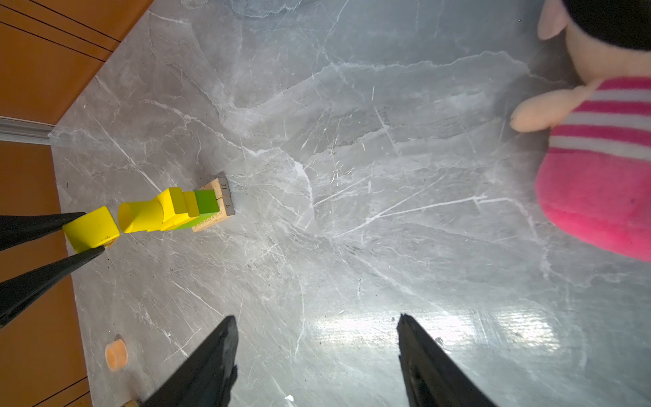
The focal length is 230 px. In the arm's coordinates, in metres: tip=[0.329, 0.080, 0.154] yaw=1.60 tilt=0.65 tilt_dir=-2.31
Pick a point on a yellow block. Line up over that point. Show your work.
Yellow block: pixel (92, 229)
Going straight down, the gripper lands at: (386, 248)
Error right in the image ≈ -0.227 m
Error up in the image ≈ 0.022 m
Image right, in the arm's axes = (cos(yaw), sin(yaw)) = (cos(1.60), sin(1.60)) = (-0.029, 1.000)
Image up, in the arm's axes = (-sin(yaw), cos(yaw)) = (-1.000, -0.029)
Move = error right × image right + error up × image up = -0.227 × (-0.029, 1.000) + 0.022 × (-1.000, -0.029) = (-0.015, -0.228) m
New position = tip + move = (0.329, 0.080) + (-0.015, -0.228) = (0.314, -0.148) m
Distance to move = √((-0.015)² + (-0.228)²) = 0.228 m
Already lined up (within 0.02 m)? 0.228 ≥ 0.02, so no
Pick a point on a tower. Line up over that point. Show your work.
Tower: pixel (176, 211)
Going straight down, the gripper lands at: (386, 248)
Error right in the image ≈ -0.210 m
Error up in the image ≈ 0.032 m
Image right, in the arm's axes = (cos(yaw), sin(yaw)) = (cos(1.60), sin(1.60)) = (-0.029, 1.000)
Image up, in the arm's axes = (-sin(yaw), cos(yaw)) = (-1.000, -0.029)
Move = error right × image right + error up × image up = -0.210 × (-0.029, 1.000) + 0.032 × (-1.000, -0.029) = (-0.026, -0.211) m
New position = tip + move = (0.329, 0.080) + (-0.026, -0.211) = (0.303, -0.131) m
Distance to move = √((-0.026)² + (-0.211)²) = 0.213 m
Already lined up (within 0.02 m)? 0.213 ≥ 0.02, so no
